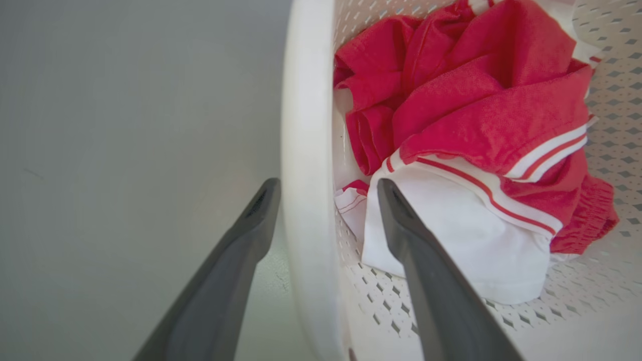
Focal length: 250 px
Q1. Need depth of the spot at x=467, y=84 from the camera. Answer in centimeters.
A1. About 12 cm from the camera.

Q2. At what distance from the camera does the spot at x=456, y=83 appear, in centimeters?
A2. Roughly 12 cm.

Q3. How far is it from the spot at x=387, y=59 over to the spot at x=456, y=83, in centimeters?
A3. Close to 4 cm.

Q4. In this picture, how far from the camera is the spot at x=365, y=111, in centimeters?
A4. 15 cm, roughly.

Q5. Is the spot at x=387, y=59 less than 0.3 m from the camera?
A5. yes

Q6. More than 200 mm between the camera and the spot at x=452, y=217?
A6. no

